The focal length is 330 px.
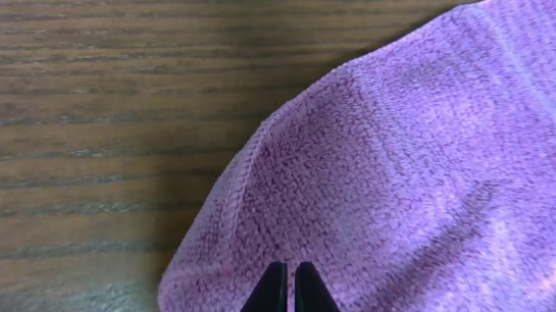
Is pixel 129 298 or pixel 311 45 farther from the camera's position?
pixel 311 45

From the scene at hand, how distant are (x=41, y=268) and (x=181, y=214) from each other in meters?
0.05

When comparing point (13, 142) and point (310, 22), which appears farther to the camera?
point (310, 22)

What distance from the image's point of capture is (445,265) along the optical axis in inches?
5.22

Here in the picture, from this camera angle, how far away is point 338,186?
132 mm

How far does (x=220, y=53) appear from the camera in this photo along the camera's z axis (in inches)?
5.42

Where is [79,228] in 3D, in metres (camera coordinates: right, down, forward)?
(-0.070, 0.026, 0.118)

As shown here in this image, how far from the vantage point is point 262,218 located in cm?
12.5

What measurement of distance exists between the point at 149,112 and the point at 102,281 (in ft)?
0.21

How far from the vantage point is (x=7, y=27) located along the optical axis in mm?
125

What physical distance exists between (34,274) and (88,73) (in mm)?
73

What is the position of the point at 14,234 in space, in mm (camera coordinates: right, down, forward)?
(-90, 27, 114)

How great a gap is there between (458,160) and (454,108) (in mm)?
24

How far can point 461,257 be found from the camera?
13.4 cm

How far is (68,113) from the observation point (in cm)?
12.4

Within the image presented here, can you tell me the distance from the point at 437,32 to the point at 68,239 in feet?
0.58

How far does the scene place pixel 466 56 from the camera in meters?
0.15

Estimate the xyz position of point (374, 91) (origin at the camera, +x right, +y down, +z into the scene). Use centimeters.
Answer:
(4.2, -2.8, 14.1)

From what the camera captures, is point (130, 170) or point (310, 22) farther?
point (310, 22)

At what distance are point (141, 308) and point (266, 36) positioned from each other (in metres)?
0.12

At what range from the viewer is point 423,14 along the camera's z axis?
15.9 centimetres
